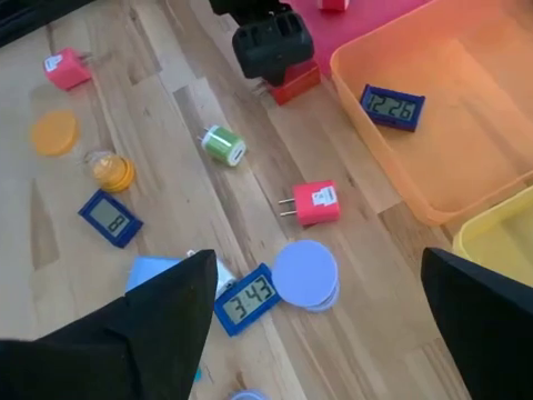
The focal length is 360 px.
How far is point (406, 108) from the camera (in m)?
0.363
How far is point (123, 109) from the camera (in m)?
0.438
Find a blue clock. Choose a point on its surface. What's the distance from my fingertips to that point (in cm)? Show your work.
Where the fingertips would meet: pixel (326, 261), depth: about 10.9 cm
Blue clock: pixel (391, 108), depth: about 36.7 cm
Ahead = object depth - fingertip depth = 36.7 - 10.9 = 25.8 cm
Right of the fingertips: about 9.1 cm
Down from the fingertips: about -11.2 cm
Total distance = sqrt(ahead^2 + right^2 + down^2) = sqrt(25.8^2 + 9.1^2 + (-11.2)^2) = 29.6 cm
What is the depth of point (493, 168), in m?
0.341
